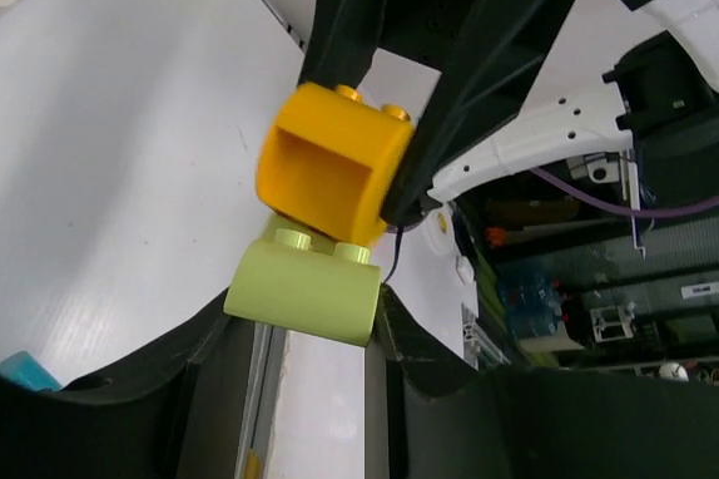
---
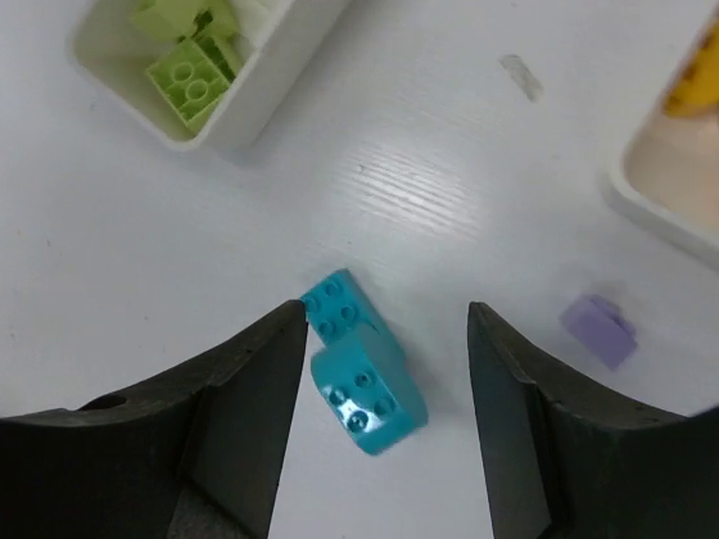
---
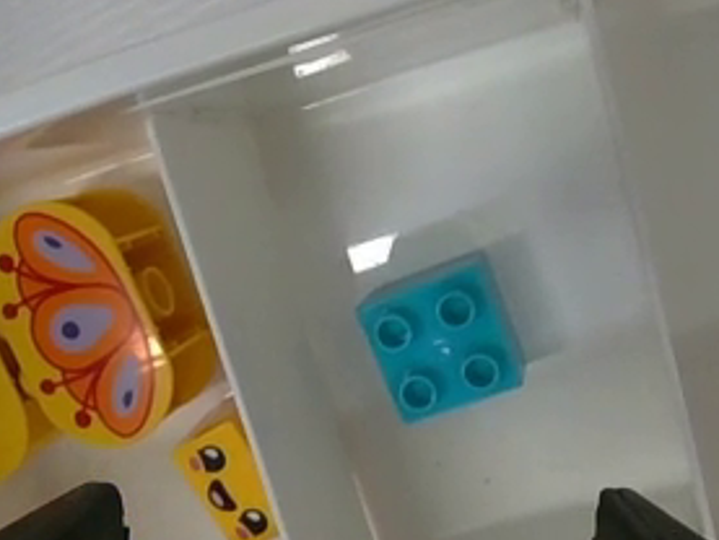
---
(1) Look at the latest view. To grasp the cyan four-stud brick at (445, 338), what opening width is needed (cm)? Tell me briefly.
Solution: Around 3.2cm, I'd say.
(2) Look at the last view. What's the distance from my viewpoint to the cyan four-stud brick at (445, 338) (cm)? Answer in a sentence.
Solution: It's about 24.4cm away.
